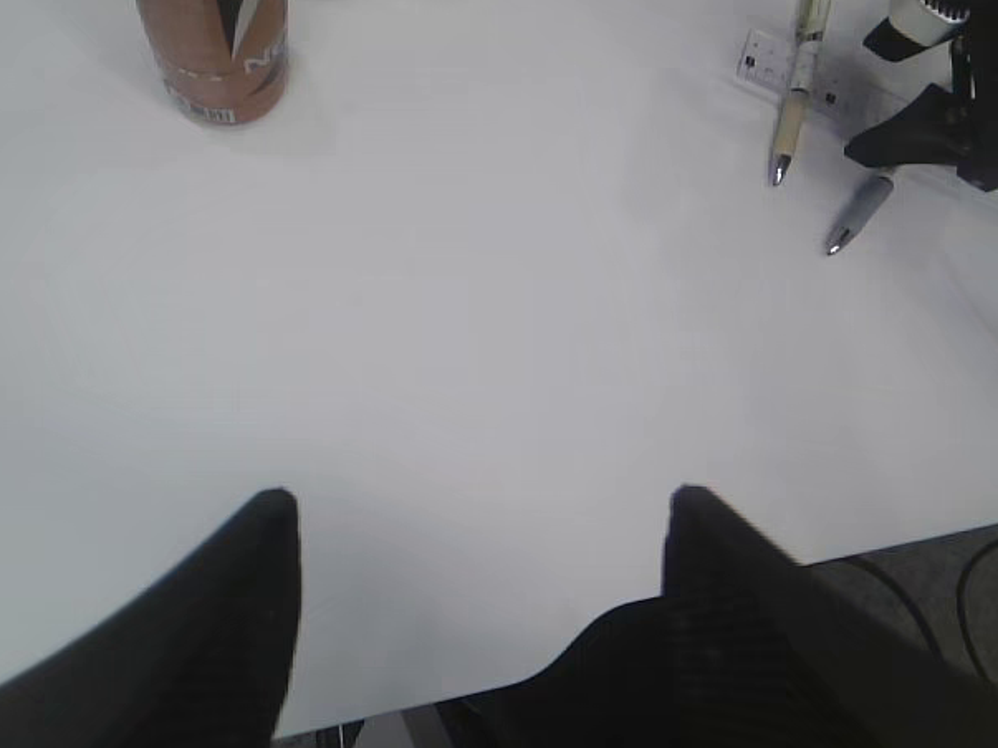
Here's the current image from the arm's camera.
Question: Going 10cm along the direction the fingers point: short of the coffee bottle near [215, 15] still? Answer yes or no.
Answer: yes

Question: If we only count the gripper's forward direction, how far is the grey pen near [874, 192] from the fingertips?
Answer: 359mm

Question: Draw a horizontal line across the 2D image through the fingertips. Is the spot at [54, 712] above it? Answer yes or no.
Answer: no

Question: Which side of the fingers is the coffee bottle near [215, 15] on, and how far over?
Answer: left 96mm

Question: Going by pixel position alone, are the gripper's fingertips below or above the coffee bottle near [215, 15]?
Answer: below

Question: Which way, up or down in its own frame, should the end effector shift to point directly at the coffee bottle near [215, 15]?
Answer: up

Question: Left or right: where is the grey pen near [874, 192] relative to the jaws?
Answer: right

